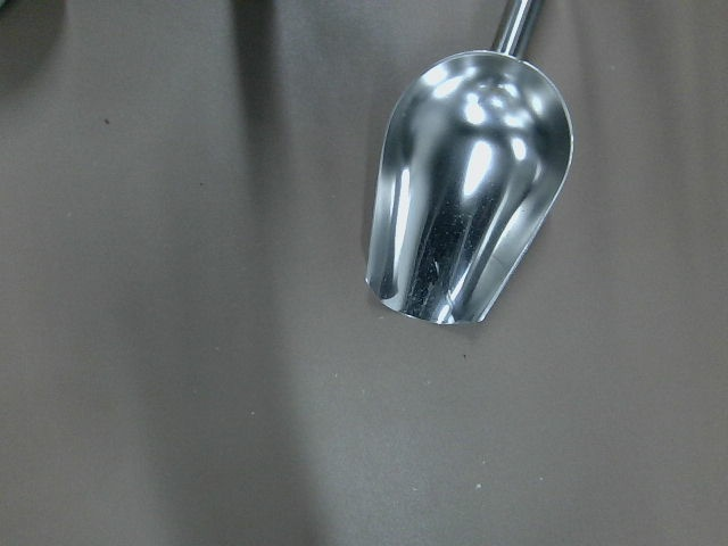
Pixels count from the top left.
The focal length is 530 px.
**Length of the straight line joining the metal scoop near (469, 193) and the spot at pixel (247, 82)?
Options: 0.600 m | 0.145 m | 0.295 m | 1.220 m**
0.145 m

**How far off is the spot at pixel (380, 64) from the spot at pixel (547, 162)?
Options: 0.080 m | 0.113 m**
0.113 m

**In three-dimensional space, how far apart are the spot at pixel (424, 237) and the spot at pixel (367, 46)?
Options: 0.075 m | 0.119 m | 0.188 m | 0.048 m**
0.119 m

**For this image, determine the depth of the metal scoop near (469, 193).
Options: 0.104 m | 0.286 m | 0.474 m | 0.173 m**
0.286 m

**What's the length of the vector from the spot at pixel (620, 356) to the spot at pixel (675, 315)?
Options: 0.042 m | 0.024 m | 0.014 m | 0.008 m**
0.042 m

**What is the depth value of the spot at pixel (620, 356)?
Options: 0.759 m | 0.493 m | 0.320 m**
0.320 m

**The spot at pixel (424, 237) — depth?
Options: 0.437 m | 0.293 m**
0.293 m

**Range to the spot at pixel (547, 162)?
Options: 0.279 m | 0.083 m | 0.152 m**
0.279 m

